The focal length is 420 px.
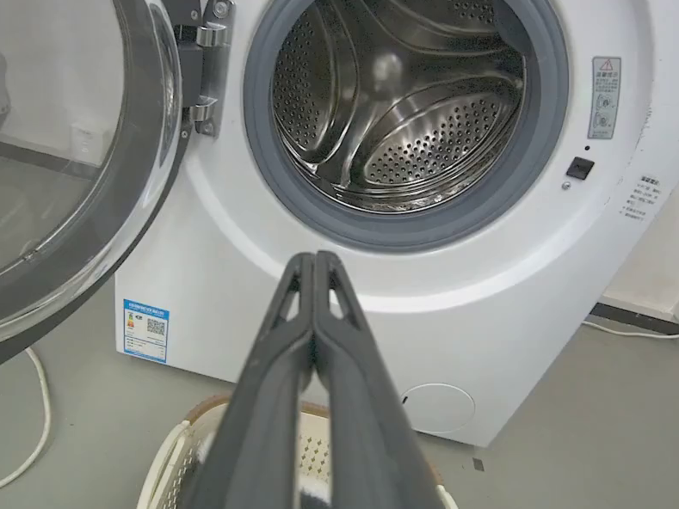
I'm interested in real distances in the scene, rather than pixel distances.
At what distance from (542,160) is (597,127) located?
0.060 meters

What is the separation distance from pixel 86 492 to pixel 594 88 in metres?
0.724

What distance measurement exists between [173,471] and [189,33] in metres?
0.425

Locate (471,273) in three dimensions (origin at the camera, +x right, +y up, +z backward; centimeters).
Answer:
(16.4, -2.4, -52.5)

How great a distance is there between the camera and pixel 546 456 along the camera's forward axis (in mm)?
716

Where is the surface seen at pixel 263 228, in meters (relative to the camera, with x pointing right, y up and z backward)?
(-0.093, 0.033, -0.520)

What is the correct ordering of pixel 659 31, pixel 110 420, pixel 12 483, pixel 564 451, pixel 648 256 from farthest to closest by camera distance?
pixel 648 256 → pixel 564 451 → pixel 110 420 → pixel 12 483 → pixel 659 31

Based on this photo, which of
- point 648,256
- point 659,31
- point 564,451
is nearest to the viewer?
point 659,31

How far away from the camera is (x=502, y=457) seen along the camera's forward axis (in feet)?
2.269

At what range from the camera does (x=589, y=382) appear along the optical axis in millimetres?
912

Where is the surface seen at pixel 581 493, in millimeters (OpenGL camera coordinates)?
(398, -394, -669)

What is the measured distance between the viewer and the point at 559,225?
48.8 cm

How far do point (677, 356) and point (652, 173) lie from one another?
93.6 centimetres

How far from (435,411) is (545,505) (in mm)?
235

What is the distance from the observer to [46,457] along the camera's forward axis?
1.639 ft

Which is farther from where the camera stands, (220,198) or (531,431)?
(531,431)

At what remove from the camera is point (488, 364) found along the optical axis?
0.575 m

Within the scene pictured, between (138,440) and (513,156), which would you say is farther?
(138,440)

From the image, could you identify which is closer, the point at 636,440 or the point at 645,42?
the point at 645,42

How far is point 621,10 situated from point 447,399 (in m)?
0.504

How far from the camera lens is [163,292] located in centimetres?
56.0

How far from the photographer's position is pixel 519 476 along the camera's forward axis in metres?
0.669

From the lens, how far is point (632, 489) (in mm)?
702
